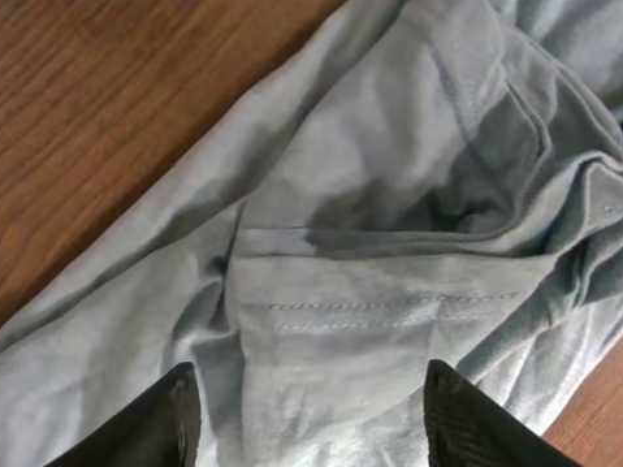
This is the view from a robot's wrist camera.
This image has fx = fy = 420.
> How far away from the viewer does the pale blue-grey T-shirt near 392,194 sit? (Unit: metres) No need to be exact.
0.15 m
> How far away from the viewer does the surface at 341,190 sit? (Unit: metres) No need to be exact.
0.15 m
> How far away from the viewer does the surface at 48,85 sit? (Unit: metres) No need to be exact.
0.14 m
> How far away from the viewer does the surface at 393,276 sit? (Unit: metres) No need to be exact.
0.14 m
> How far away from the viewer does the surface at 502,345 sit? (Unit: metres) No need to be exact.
0.17 m
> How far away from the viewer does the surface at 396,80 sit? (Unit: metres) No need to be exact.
0.14 m
